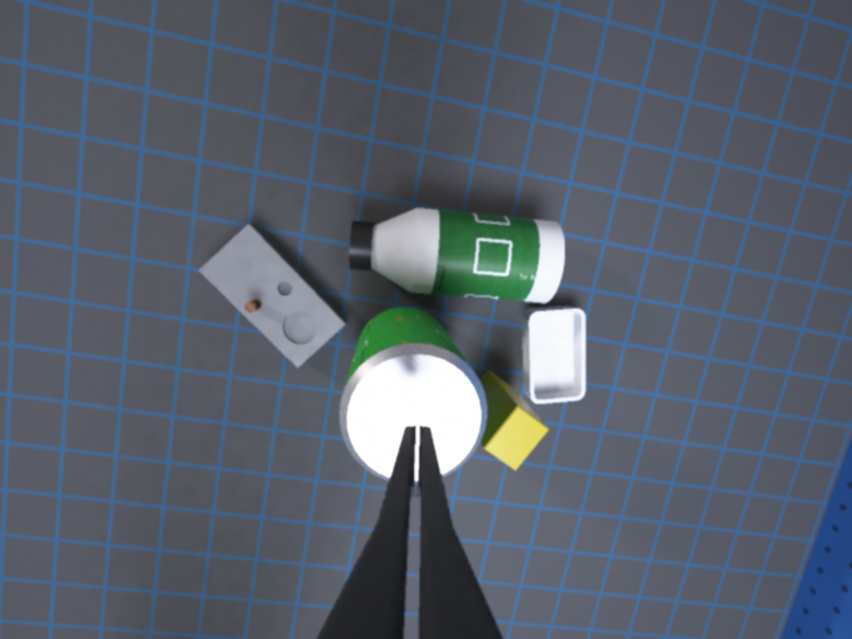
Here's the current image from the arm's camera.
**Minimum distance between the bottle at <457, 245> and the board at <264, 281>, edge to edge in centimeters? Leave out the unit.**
2.9

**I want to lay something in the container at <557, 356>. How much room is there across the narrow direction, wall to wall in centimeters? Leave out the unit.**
3.5

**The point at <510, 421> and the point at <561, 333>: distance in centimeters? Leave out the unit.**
9.8

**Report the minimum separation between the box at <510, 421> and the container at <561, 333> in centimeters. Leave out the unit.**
0.8

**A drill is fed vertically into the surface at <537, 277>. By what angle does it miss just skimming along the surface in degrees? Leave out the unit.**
69

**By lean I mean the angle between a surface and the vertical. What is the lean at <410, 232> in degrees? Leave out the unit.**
53

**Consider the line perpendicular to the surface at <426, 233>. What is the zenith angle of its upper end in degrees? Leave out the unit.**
24

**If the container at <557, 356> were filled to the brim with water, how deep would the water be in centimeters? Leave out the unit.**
1.4

